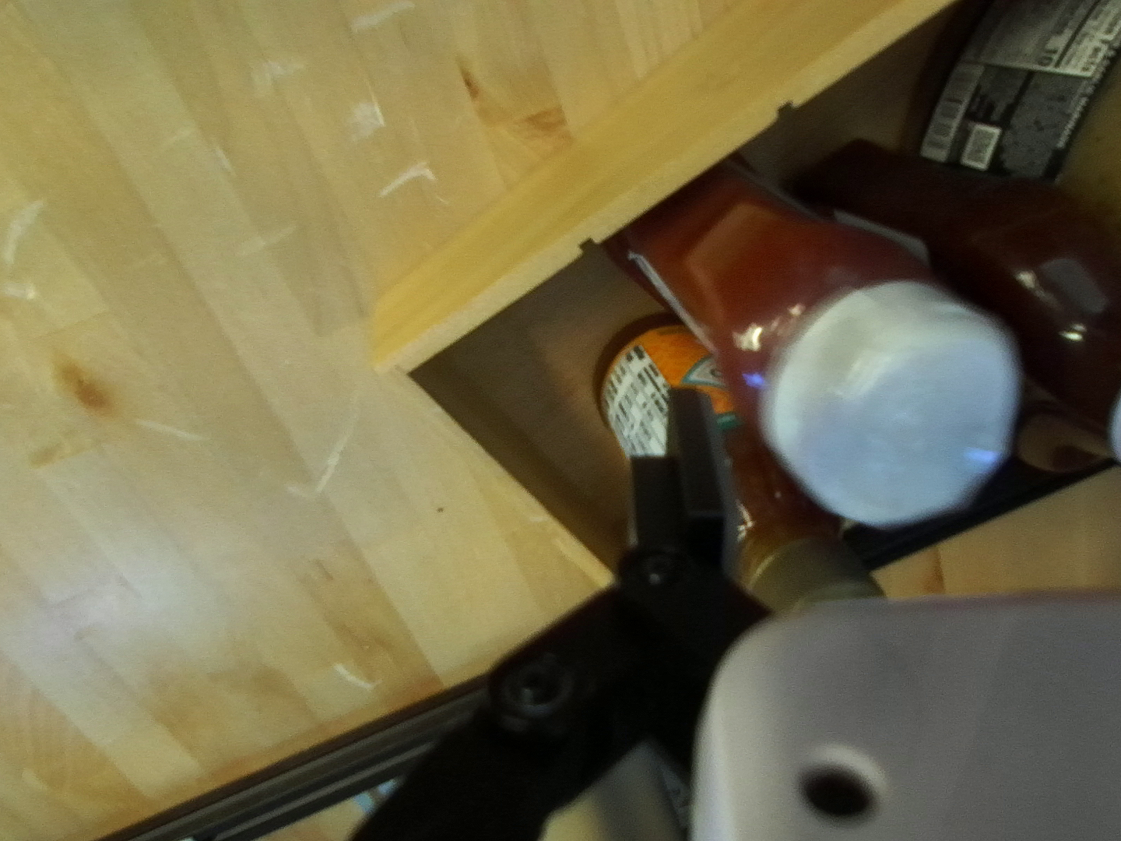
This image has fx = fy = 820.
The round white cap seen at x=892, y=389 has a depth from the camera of 0.157 m.
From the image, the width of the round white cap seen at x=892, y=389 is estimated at 0.048 m.
